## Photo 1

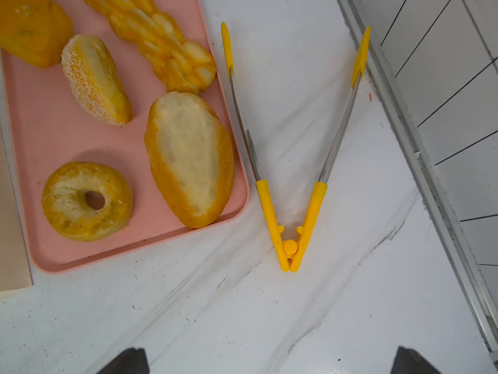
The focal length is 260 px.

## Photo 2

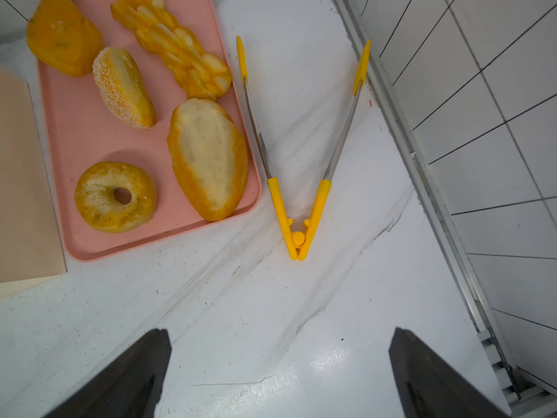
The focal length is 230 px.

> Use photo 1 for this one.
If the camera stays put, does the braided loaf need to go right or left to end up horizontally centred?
right
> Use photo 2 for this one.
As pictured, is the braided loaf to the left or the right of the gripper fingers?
left
